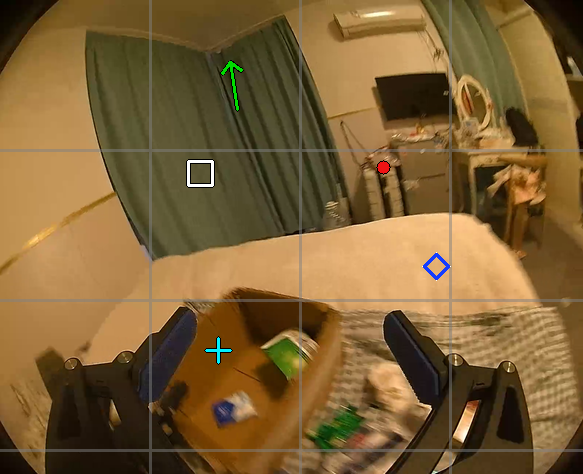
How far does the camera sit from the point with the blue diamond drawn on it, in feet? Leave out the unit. 1.4
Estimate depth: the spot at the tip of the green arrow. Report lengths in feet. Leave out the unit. 6.4
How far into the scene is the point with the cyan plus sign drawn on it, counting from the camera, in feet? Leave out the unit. 1.2
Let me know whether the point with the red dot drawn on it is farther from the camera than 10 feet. No
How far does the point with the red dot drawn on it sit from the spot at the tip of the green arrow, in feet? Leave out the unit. 6.7
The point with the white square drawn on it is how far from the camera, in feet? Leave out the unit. 5.5
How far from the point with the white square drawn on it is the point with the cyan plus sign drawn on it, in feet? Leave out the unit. 5.3
